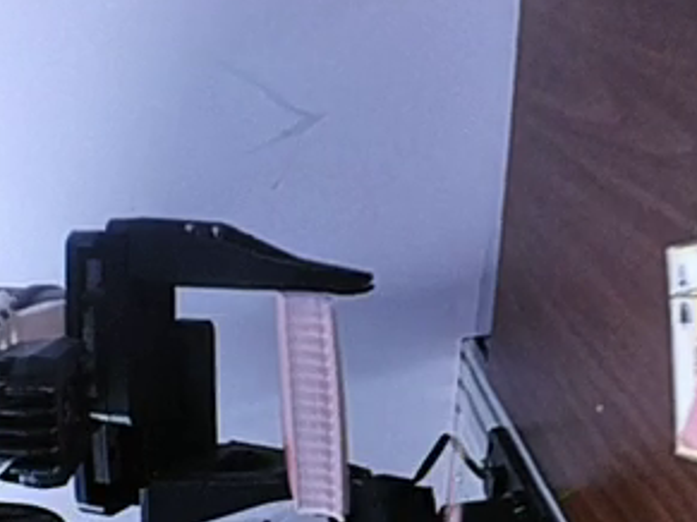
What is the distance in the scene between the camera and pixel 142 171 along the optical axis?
2.112 feet

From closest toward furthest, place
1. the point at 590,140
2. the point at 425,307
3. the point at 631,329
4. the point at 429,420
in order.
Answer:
the point at 631,329 → the point at 590,140 → the point at 425,307 → the point at 429,420

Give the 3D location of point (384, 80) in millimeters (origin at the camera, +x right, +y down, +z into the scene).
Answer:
(27, -140, 621)

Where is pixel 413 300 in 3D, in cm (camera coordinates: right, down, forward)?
(5.7, 3.5, 71.7)

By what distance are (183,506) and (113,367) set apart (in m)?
0.053

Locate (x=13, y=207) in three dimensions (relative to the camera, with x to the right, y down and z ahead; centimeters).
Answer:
(-28.3, -4.5, 64.8)

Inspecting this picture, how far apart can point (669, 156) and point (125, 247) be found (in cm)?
25.2

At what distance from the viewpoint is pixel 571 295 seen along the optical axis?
0.496 meters

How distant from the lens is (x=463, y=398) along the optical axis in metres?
0.745

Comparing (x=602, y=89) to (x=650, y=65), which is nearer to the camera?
(x=650, y=65)

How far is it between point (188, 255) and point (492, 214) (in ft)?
1.499

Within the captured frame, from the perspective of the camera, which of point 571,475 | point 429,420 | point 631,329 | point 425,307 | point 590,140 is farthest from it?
point 429,420

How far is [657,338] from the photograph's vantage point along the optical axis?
384 mm

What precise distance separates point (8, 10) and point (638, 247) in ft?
1.587

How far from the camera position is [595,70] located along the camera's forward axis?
441mm

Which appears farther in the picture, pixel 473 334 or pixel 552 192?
pixel 473 334

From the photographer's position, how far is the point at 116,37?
591mm

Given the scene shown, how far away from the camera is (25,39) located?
58.4 cm

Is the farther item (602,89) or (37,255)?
(37,255)

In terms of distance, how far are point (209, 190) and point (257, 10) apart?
5.98 inches

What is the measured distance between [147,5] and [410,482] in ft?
1.301

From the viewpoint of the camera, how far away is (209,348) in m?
0.318

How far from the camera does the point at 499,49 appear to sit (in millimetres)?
613
